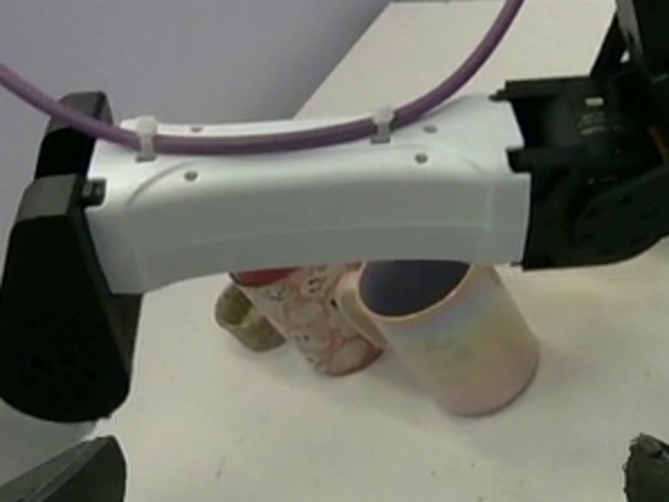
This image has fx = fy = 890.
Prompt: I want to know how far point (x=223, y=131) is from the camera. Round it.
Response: 0.37 metres.

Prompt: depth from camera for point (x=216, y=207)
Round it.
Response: 0.36 metres.

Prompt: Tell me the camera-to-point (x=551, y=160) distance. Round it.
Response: 0.35 metres.

